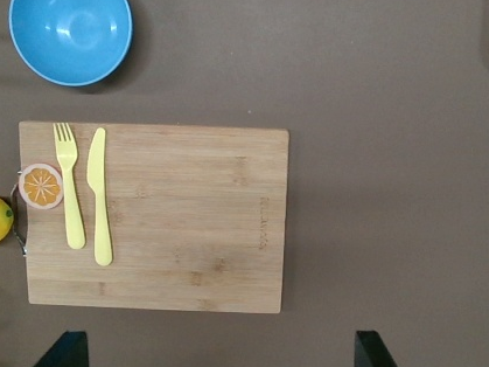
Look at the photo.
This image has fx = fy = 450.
### Which is the smaller object in reality, the orange at [41, 185] or the cutting board at [196, 193]?
orange

### I need the orange at [41, 185] at the cutting board at [196, 193]. Do I move it left or right in the picture?
right

